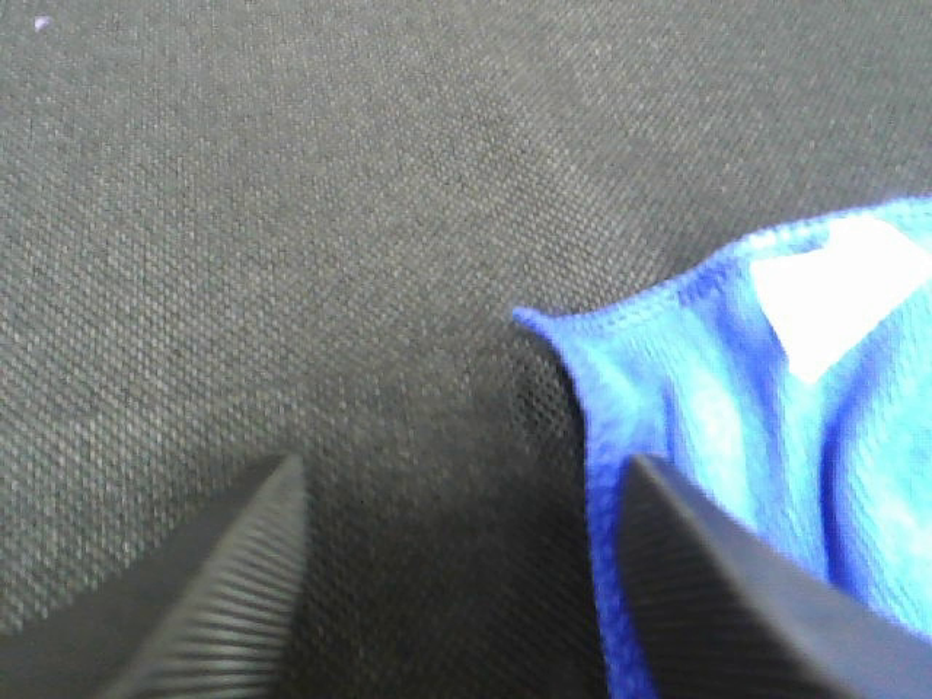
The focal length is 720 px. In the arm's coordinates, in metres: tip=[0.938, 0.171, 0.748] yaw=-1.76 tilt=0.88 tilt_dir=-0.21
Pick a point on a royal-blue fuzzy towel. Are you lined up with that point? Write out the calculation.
Royal-blue fuzzy towel: at (772, 370)
Where the gripper would land, going straight down: (459, 523)
Gap right in the image ≈ 0.056 m
Gap up in the image ≈ 0.025 m
Image right, in the arm's axes = (cos(yaw), sin(yaw)) = (cos(-1.76), sin(-1.76)) = (-0.188, -0.982)
Image up, in the arm's axes = (-sin(yaw), cos(yaw)) = (0.982, -0.188)
Move = gap right * image right + gap up * image up = 0.056 * (-0.188, -0.982) + 0.025 * (0.982, -0.188) = (0.014, -0.060) m
Target = tip + move = (0.938, 0.171) + (0.014, -0.060) = (0.952, 0.111) m
Length of the move = sqrt(0.014^2 + (-0.060)^2) = 0.062 m
Lined up (within 0.02 m)? 0.062 >= 0.02, so no
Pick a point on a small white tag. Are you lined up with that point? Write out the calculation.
Small white tag: at (823, 297)
Where the gripper would land, going straight down: (459, 523)
Gap right in the image ≈ 0.069 m
Gap up in the image ≈ 0.040 m
Image right, in the arm's axes = (cos(yaw), sin(yaw)) = (cos(-1.76), sin(-1.76)) = (-0.188, -0.982)
Image up, in the arm's axes = (-sin(yaw), cos(yaw)) = (0.982, -0.188)
Move = gap right * image right + gap up * image up = 0.069 * (-0.188, -0.982) + 0.040 * (0.982, -0.188) = (0.026, -0.075) m
Target = tip + move = (0.938, 0.171) + (0.026, -0.075) = (0.964, 0.096) m
Length of the move = sqrt(0.026^2 + (-0.075)^2) = 0.079 m
Lined up (within 0.02 m)? 0.079 >= 0.02, so no
